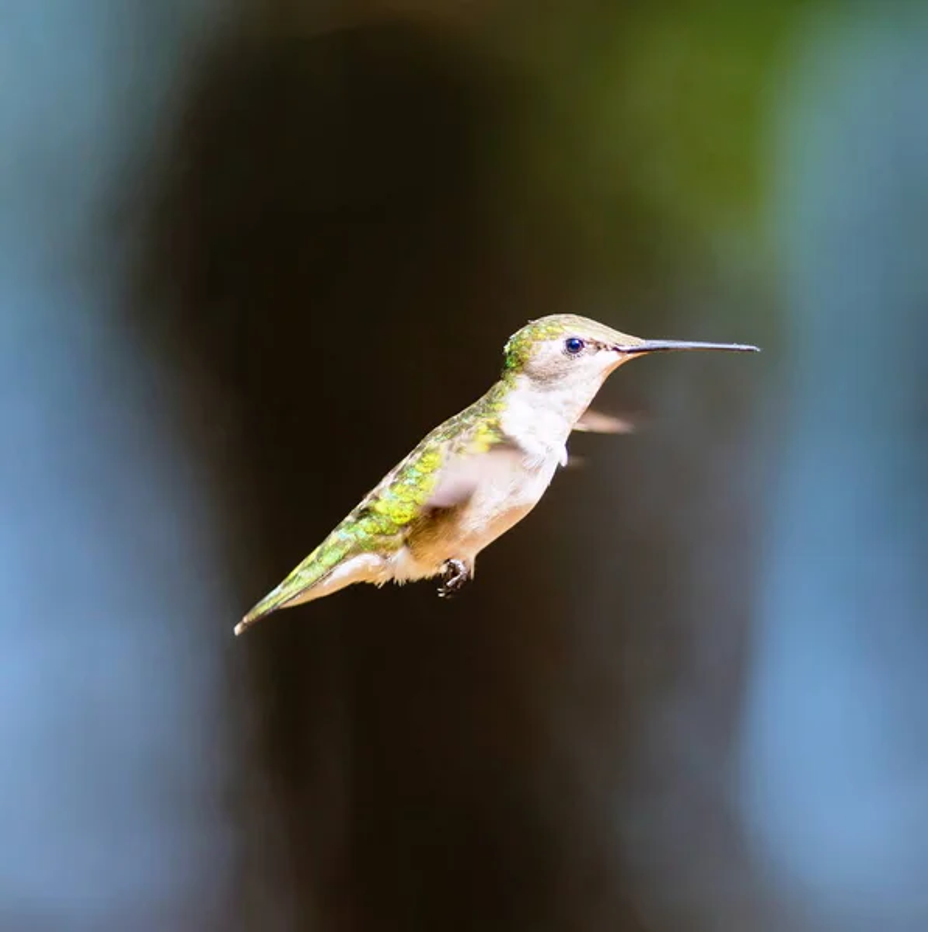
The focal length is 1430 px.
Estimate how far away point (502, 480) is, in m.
0.203
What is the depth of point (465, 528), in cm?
21.2
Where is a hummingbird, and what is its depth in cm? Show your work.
Pixel: (473, 468)
Edge pixels: (235, 631), (753, 347)
Apparent size = √((753 - 235)² + (631 - 347)²) = 591 px
Physical size ≈ 8.7 cm
Distance = focal length · physical size / apparent size = 1430 · 8.7 / 591 = 21.1 cm
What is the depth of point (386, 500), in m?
0.228
